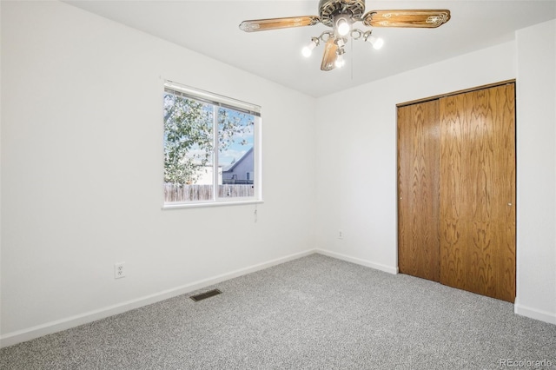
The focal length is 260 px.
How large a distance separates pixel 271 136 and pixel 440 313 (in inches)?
103

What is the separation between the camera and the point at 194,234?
2746 mm

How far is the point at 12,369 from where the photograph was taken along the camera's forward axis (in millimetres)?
1568

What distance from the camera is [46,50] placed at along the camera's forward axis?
1926mm

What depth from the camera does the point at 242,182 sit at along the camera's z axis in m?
3.30

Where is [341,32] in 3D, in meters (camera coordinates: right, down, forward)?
(0.38, -0.90, 1.56)

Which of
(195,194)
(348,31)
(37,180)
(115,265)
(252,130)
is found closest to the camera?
(348,31)

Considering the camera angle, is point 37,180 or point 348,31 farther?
point 37,180

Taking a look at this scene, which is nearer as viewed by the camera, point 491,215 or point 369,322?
point 369,322

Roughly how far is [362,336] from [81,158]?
2537 millimetres

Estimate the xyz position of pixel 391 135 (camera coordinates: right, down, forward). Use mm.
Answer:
(1432, -631, 3320)

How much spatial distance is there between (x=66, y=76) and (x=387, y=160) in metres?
3.34

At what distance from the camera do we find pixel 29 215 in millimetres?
1862

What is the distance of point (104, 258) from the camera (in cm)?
218

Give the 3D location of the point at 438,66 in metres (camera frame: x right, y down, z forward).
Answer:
(1.79, -1.33, 2.94)

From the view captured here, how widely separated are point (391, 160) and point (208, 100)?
2.32 m

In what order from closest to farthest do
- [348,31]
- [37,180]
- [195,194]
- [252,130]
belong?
[348,31]
[37,180]
[195,194]
[252,130]

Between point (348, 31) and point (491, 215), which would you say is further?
point (491, 215)

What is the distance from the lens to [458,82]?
2807mm

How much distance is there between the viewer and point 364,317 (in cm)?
219

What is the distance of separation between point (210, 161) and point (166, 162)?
51 centimetres

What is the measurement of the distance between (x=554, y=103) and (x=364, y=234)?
2248 millimetres

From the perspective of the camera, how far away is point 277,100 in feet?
11.9
